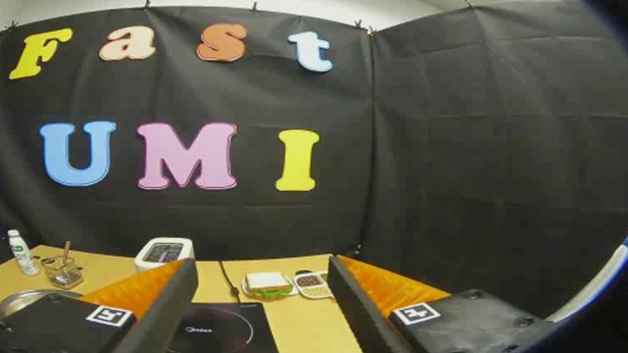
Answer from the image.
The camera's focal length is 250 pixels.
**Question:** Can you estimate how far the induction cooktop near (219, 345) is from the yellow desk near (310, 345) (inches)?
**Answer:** 6.9 inches

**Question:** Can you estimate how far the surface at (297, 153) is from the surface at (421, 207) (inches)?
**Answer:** 21.5 inches

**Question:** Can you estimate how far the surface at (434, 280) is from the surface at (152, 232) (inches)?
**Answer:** 43.7 inches

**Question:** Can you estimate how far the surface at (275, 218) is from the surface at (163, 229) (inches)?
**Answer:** 16.6 inches

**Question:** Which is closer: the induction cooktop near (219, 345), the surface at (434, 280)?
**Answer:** The induction cooktop near (219, 345)

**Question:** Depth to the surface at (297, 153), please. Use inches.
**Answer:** 36.9 inches

